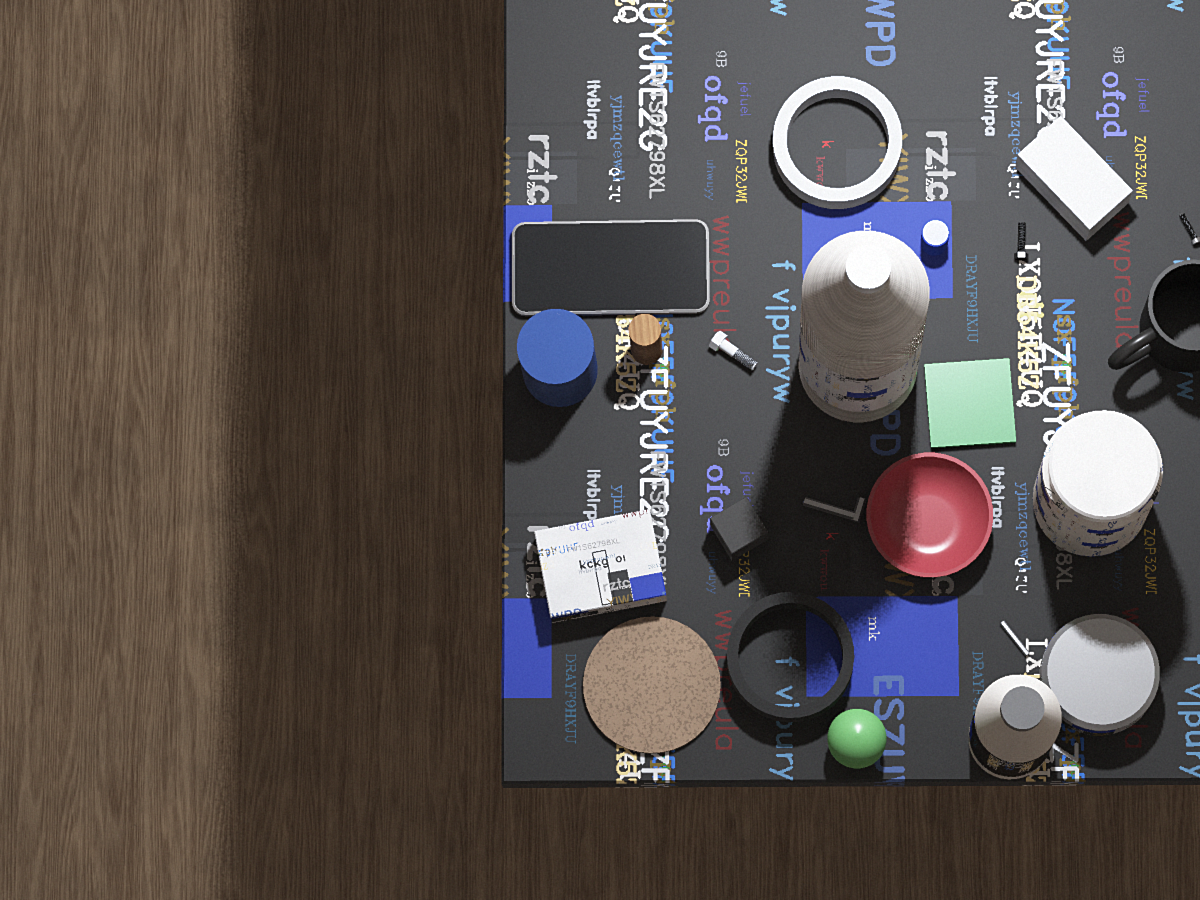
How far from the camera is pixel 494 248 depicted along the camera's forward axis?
13.468 feet

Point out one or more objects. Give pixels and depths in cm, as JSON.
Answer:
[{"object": "bolt", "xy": [731, 350], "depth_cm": 332.0}, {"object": "can", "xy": [1101, 673], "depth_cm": 324.0}]

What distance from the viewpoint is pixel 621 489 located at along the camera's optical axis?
3.313 metres

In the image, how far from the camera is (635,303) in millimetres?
3331

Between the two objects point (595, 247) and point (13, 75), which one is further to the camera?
point (13, 75)

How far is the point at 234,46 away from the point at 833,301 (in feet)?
4.019

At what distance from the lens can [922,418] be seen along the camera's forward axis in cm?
331.6

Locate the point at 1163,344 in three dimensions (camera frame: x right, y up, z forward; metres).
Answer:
(0.408, 0.076, 3.259)

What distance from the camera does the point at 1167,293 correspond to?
3.324 m

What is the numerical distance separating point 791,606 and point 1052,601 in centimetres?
19.1

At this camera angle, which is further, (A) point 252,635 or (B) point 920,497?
(A) point 252,635

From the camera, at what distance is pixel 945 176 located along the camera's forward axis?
3350mm

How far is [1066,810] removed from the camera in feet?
13.088

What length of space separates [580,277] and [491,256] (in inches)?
30.45

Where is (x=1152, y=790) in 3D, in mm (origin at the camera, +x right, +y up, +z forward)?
(489, -302, 3990)

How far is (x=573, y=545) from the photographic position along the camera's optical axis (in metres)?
3.279

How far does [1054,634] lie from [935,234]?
1.004ft
